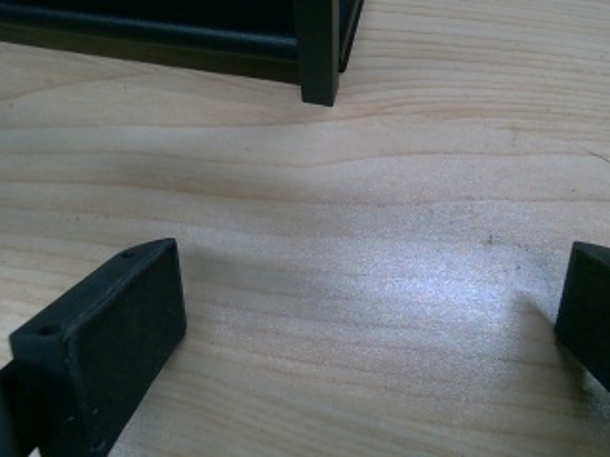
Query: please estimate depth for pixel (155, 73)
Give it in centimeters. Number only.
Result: 19.5
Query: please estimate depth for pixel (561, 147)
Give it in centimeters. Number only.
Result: 15.3
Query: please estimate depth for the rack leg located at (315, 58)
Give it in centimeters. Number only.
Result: 15.9
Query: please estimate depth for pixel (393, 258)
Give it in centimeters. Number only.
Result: 13.9
